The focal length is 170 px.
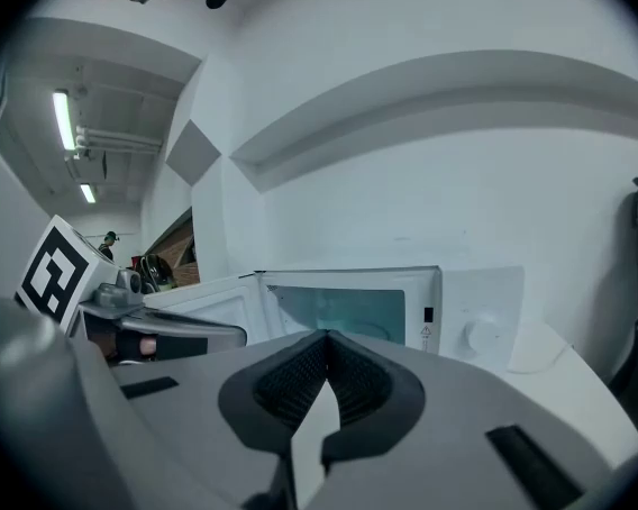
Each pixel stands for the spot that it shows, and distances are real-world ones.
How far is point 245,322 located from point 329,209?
16.59 inches

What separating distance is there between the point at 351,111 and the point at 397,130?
0.165m

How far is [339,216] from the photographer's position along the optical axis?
54.6cm

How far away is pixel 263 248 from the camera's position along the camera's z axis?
747 mm

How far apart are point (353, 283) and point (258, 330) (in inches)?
9.61

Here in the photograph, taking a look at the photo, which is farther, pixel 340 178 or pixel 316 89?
pixel 340 178

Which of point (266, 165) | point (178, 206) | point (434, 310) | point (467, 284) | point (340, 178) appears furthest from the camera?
point (178, 206)

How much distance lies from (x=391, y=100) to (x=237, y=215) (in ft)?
2.258

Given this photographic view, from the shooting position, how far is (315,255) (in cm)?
62.3

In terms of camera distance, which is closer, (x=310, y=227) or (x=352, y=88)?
(x=352, y=88)

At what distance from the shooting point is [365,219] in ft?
1.635

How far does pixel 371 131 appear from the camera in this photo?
0.440 metres

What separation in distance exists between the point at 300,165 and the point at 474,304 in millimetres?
659

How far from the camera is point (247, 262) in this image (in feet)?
2.228

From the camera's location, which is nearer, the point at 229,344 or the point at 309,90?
the point at 229,344

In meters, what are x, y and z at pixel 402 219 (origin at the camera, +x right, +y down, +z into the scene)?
(0.236, -0.099, 0.438)

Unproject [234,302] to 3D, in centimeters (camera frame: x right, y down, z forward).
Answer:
(-16.6, 9.4, 31.3)

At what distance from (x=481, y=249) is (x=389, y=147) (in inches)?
15.31

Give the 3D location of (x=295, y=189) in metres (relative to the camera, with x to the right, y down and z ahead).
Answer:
(-0.092, -0.255, 0.631)

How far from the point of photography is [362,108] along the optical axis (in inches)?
16.45

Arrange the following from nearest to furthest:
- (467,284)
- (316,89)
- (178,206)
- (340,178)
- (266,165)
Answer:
(467,284) < (316,89) < (340,178) < (266,165) < (178,206)

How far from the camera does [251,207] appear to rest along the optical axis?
27.65 inches

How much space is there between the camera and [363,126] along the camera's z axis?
0.450 metres
